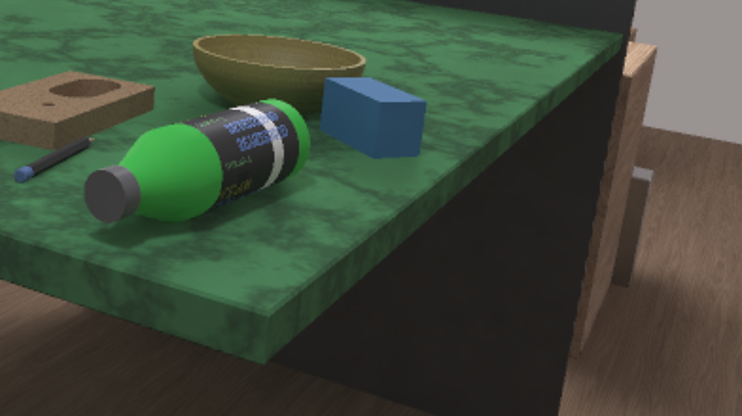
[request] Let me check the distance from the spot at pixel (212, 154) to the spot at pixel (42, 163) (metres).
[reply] 0.139 m
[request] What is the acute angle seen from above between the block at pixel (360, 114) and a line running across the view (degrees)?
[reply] 57°
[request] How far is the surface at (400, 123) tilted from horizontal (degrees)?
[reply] 90°
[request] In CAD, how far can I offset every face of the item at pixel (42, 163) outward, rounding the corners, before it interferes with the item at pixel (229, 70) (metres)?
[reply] 0.157 m
